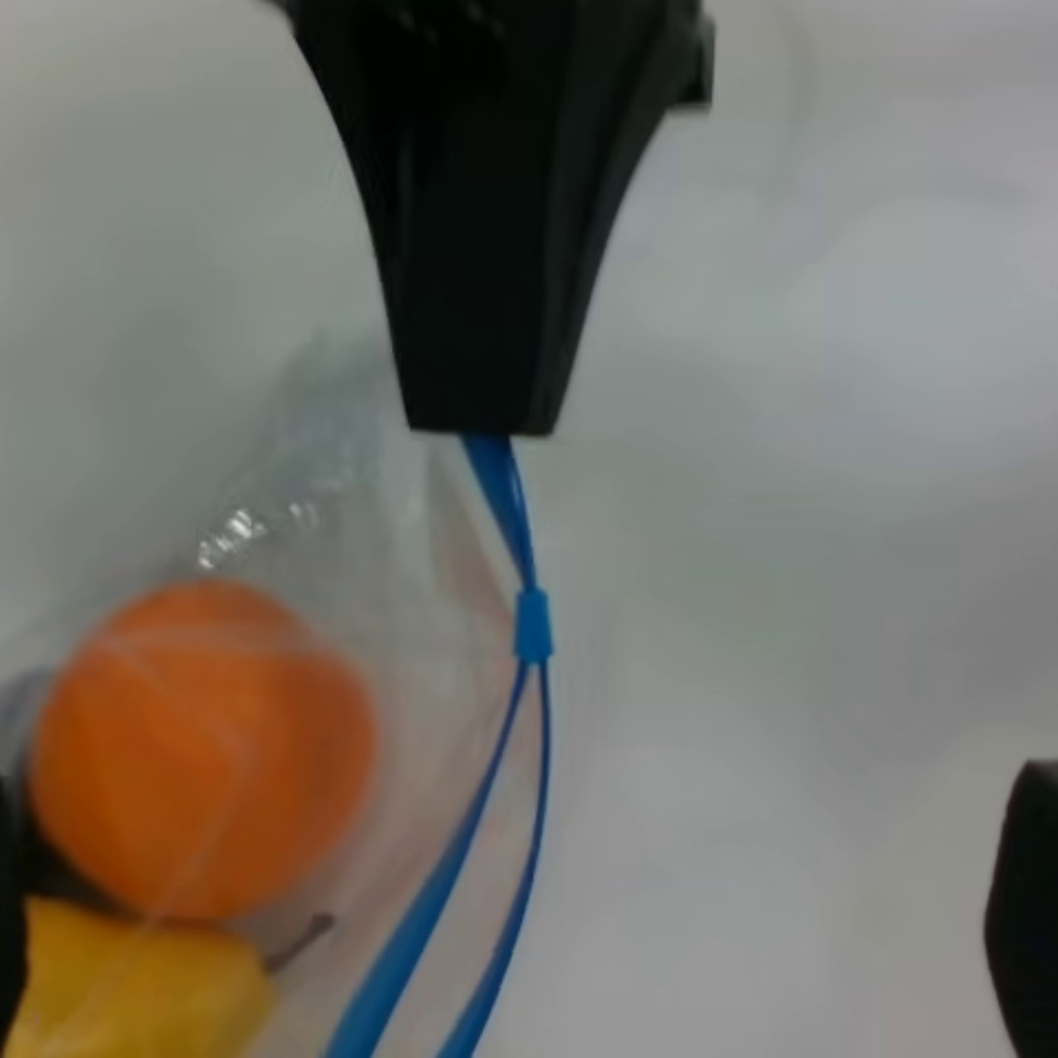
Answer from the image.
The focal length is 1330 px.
the orange fruit width (real): 78 mm.
